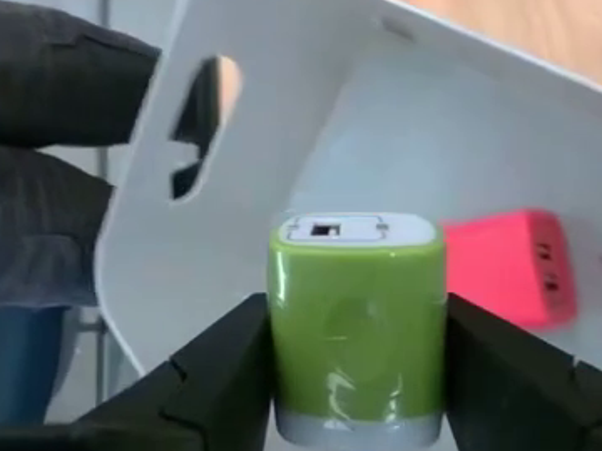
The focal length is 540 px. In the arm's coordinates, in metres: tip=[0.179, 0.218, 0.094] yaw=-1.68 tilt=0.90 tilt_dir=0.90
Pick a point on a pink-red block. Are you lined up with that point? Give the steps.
Pink-red block: at (507, 268)
Spot straight below the gripper: (528, 295)
Gap right in the image: about 0.009 m (measured parallel to the ground, though from here the point appears left of the landing spot)
Gap up in the image: about 0.009 m
Image right, in the arm's axes = (cos(yaw), sin(yaw)) = (cos(-1.68), sin(-1.68)) = (-0.109, -0.994)
Image up, in the arm's axes = (-sin(yaw), cos(yaw)) = (0.994, -0.109)
Move = gap right * image right + gap up * image up = 0.009 * (-0.109, -0.994) + 0.009 * (0.994, -0.109) = (0.008, -0.010) m
New position = tip + move = (0.179, 0.218) + (0.008, -0.010) = (0.187, 0.208) m
Distance to move = sqrt(0.008^2 + (-0.010)^2) = 0.013 m
Lined up (within 0.02 m)? 0.013 < 0.02, so yes
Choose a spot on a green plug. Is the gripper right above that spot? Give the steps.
Green plug: at (357, 329)
Spot straight below the gripper: (528, 295)
Gap right in the image: about 0.019 m (measured parallel to the ground, though from here the point appears left of the landing spot)
Gap up in the image: about 0.000 m
Image right, in the arm's axes = (cos(yaw), sin(yaw)) = (cos(-1.68), sin(-1.68)) = (-0.109, -0.994)
Image up, in the arm's axes = (-sin(yaw), cos(yaw)) = (0.994, -0.109)
Move = gap right * image right + gap up * image up = 0.019 * (-0.109, -0.994) + 0.000 * (0.994, -0.109) = (-0.002, -0.019) m
New position = tip + move = (0.179, 0.218) + (-0.002, -0.019) = (0.177, 0.199) m
Distance to move = sqrt((-0.002)^2 + (-0.019)^2) = 0.019 m
Lined up (within 0.02 m)? 0.019 < 0.02, so yes
